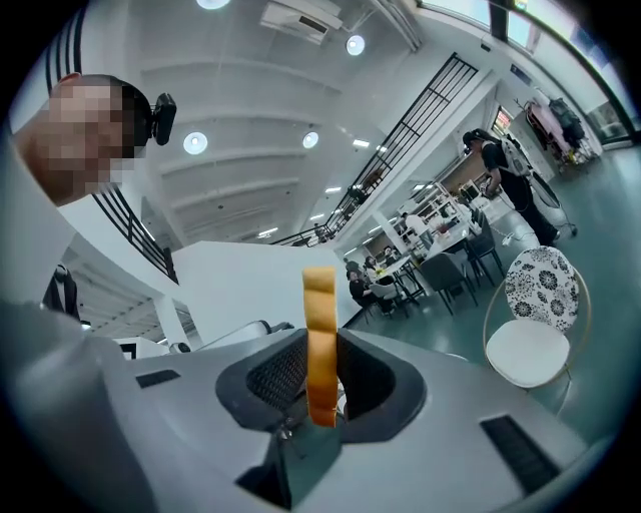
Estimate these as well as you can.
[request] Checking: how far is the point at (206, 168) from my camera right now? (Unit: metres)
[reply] Approx. 3.67 metres
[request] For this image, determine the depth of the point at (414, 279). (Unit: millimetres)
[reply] Approx. 2747 millimetres
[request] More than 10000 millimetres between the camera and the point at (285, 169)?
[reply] No
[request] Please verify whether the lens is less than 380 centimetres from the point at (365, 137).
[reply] No
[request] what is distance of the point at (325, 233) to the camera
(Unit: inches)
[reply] Approx. 275 inches
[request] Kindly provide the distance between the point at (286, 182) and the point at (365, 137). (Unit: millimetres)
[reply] Approx. 3944 millimetres
